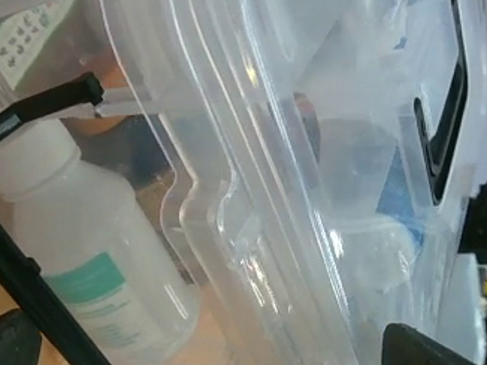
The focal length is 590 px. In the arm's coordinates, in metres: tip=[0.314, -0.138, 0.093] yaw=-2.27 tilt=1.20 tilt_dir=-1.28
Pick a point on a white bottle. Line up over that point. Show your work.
White bottle: pixel (81, 223)
Spot straight below the gripper: (204, 327)
Offset right in the image ≈ 0.002 m
Offset up in the image ≈ 0.028 m
Image right, in the arm's axes = (cos(yaw), sin(yaw)) = (cos(-2.27), sin(-2.27)) = (-0.644, -0.765)
Image up, in the arm's axes = (-sin(yaw), cos(yaw)) = (0.765, -0.644)
Move = offset right × image right + offset up × image up = 0.002 × (-0.644, -0.765) + 0.028 × (0.765, -0.644) = (0.020, -0.020) m
New position = tip + move = (0.314, -0.138) + (0.020, -0.020) = (0.334, -0.158) m
Length of the move = √(0.020² + (-0.020)²) = 0.028 m
Lined up before moving (within 0.02 m)? 0.028 ≥ 0.02, so no
